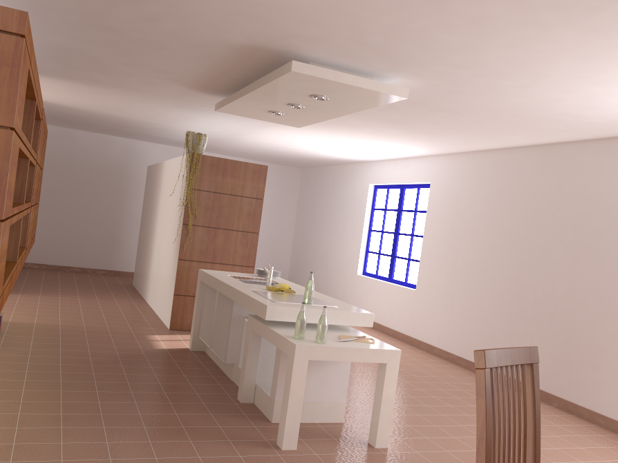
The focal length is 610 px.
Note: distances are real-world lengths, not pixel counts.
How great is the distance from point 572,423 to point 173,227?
4.78 metres

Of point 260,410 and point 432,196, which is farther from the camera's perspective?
point 432,196

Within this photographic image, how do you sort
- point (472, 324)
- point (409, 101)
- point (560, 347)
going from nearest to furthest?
point (409, 101)
point (560, 347)
point (472, 324)

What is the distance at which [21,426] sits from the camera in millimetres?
3519

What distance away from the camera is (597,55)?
11.1 feet

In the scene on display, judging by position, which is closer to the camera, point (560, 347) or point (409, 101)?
point (409, 101)

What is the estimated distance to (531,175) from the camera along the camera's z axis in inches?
249

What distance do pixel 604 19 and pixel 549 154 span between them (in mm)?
3427

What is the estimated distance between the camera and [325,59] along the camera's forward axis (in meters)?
4.20

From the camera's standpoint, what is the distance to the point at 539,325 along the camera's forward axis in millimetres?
5975

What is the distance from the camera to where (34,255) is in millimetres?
10626

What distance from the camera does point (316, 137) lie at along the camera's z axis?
25.9 ft

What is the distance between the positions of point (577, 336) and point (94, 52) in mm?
4810

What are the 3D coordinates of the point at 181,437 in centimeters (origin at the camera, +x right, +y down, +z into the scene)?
(-77, 124, 367)

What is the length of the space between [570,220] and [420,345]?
9.01 ft

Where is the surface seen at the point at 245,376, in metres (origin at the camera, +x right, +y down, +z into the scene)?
(-0.47, 1.07, 4.50)

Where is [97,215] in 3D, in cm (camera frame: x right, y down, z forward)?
(-377, -29, 1098)

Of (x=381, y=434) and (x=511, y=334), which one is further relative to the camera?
(x=511, y=334)

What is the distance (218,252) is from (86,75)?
234 centimetres

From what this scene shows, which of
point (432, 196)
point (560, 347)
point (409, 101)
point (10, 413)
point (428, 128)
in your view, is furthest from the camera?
point (432, 196)

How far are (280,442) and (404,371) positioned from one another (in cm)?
286

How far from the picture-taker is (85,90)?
22.0 ft

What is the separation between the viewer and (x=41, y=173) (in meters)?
6.24
